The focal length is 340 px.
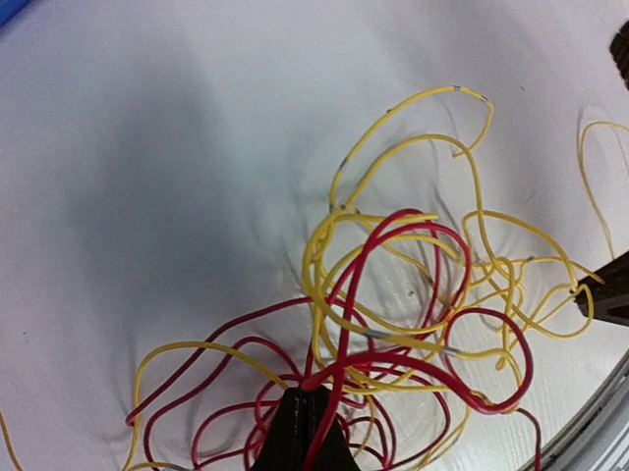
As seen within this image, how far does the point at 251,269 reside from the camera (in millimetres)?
111

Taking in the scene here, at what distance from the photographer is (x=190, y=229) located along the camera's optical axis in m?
0.11

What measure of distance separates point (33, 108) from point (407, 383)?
0.19 meters

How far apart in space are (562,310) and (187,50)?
8.34 inches

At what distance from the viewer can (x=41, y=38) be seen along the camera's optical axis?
0.10 m

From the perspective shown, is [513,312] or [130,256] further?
[513,312]

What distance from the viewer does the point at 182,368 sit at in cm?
10.6

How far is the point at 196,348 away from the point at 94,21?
0.452ft

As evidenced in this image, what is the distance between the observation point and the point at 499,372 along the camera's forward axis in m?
0.13

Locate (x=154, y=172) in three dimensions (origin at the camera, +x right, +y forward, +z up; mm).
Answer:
(-52, 106, 20)

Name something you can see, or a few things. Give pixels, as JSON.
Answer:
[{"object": "red cable", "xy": [345, 326]}]

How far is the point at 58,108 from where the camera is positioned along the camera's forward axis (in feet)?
0.33

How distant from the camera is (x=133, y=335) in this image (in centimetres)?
10.3

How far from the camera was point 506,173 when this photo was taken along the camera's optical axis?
130 mm

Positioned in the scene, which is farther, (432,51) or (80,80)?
(432,51)

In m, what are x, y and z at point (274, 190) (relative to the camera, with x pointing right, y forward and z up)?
(-0.010, 0.113, 0.013)

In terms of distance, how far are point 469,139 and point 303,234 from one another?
81 mm
